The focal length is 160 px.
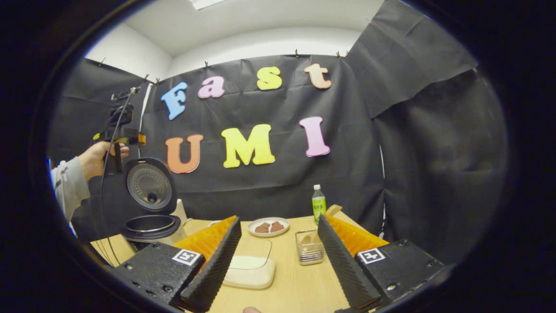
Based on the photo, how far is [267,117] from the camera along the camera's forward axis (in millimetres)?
1083

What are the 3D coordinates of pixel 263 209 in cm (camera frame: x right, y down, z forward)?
(-9.8, 39.9, 97.5)

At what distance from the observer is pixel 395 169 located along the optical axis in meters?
0.78

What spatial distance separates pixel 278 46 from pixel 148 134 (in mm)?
1686

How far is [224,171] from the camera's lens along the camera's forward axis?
3.334 feet

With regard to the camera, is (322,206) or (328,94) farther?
(328,94)

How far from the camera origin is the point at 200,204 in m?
0.94

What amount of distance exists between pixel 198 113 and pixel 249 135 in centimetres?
45.9

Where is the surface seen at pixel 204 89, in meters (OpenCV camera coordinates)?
(-0.598, -0.619, 1.052)

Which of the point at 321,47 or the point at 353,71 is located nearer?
the point at 353,71

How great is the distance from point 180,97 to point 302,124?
1051mm

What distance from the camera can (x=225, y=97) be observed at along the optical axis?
1070mm

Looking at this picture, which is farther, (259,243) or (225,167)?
(225,167)

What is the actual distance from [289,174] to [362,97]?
891 millimetres

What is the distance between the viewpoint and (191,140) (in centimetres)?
99.0

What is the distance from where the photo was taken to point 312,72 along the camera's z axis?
1.12 metres

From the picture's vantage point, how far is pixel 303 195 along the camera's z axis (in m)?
0.98

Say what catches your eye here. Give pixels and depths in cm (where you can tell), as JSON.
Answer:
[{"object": "wooden table", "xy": [296, 290]}, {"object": "white rice container", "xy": [250, 269]}, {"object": "dark inner pot", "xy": [147, 224]}, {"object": "plate", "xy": [267, 226], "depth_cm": 68.4}, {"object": "green bottle", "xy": [318, 205], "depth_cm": 65.6}, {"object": "clear chopstick holder", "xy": [309, 251]}]
